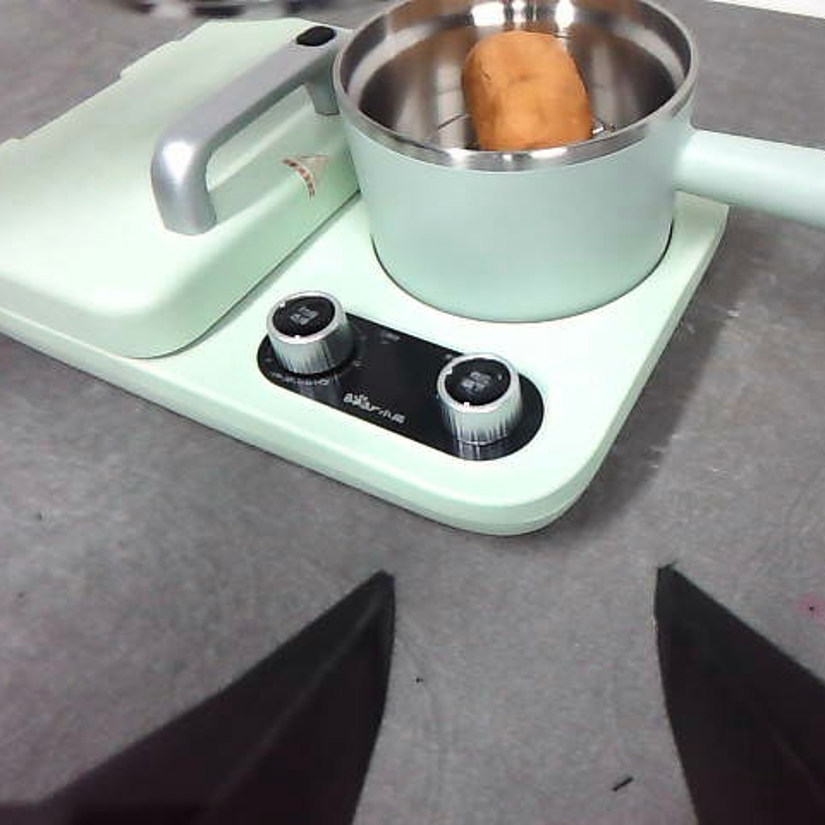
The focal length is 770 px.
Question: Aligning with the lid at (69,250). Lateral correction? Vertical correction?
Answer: left 20.2 centimetres and up 1.3 centimetres

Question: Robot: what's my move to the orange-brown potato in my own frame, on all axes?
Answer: right 0.3 centimetres, up 7.5 centimetres and forward 24.9 centimetres

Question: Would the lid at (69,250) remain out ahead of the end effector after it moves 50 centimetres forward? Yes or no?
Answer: no

